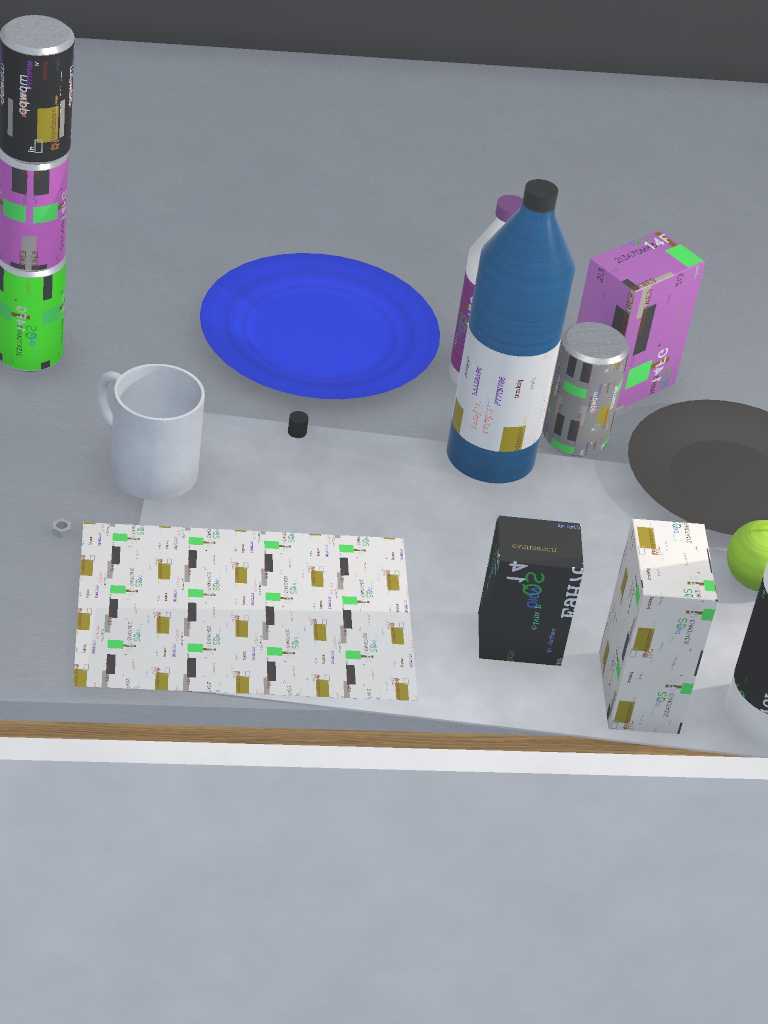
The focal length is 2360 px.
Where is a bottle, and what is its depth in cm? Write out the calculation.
Location: (512, 342)
Edges: (469, 321), (560, 340)
Size in pixels = sqrt((560 - 469)^2 + (340 - 321)^2) = 93 px
Real size ≈ 8.6 cm
Depth = focal length * real size / size in pixels = 2360 * 8.6 / 93 = 218.2 cm
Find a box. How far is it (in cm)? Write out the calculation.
Location: (657, 626)
Edges: (632, 730), (683, 523)
Size in pixels = sqrt((683 - 632)^2 + (730 - 523)^2) = 213 px
Real size ≈ 18.7 cm
Depth = focal length * real size / size in pixels = 2360 * 18.7 / 213 = 207.2 cm
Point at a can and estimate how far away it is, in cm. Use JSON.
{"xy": [32, 317], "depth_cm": 227.8}
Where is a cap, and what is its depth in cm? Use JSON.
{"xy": [298, 424], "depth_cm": 228.3}
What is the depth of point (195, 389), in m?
2.19
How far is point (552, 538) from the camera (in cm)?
204.5
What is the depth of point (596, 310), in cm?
233.6
